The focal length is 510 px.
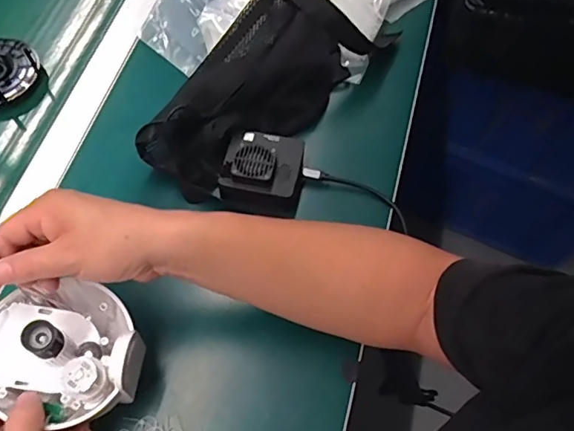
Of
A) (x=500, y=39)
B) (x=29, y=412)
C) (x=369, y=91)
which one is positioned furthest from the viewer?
(x=500, y=39)

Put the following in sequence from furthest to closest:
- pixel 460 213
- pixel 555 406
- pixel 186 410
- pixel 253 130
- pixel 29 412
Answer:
pixel 460 213 → pixel 253 130 → pixel 186 410 → pixel 29 412 → pixel 555 406

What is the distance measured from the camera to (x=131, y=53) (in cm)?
61.1

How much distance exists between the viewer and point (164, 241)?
0.35 meters

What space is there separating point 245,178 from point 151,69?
21.2cm

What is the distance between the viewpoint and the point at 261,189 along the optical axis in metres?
0.50

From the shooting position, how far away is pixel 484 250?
1332 millimetres

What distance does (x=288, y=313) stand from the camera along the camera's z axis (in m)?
0.41

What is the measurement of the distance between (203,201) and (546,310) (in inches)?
12.94

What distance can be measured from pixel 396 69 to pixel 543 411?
1.400 ft

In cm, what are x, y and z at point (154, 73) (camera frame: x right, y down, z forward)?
(-15.6, -16.4, 60.2)

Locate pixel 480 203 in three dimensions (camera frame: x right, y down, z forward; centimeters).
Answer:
(44.6, -2.5, 120.5)

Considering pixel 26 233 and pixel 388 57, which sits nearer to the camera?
pixel 26 233

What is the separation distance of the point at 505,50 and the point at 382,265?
0.54m

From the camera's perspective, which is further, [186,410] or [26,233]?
[186,410]

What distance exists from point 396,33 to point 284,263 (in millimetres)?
375

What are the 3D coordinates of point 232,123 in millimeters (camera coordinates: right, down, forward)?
(-56, -92, 522)

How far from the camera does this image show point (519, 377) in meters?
0.29

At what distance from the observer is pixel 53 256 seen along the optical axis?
1.115 feet

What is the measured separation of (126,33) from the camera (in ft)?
2.07

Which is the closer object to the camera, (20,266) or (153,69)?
(20,266)

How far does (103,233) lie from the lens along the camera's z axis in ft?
1.12

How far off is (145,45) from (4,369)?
406 mm
